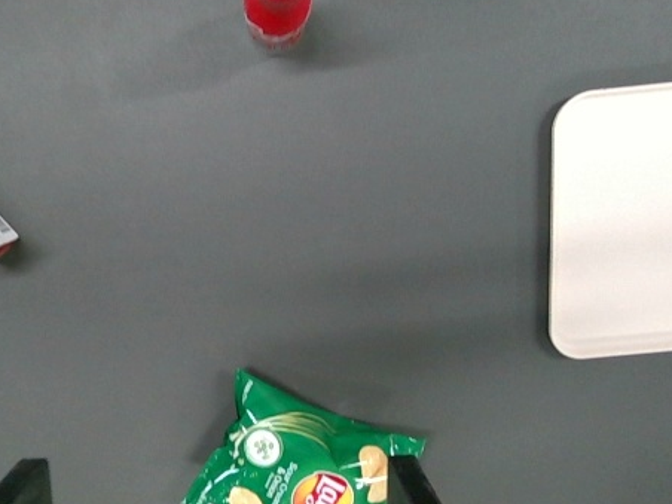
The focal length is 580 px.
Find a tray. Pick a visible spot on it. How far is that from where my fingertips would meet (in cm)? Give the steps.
Where the fingertips would meet: at (214, 458), depth ≈ 16.3 cm
Tray: at (647, 214), depth ≈ 54.7 cm
Ahead = object depth - fingertip depth = 54.7 - 16.3 = 38.4 cm
Right of the fingertips ≈ 38.5 cm
Down from the fingertips ≈ -10.9 cm
Total distance = √(ahead² + right² + down²) = √(38.4² + 38.5² + (-10.9)²) = 55.5 cm
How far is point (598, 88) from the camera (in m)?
0.531
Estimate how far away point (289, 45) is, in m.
0.503
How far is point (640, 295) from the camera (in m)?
0.566
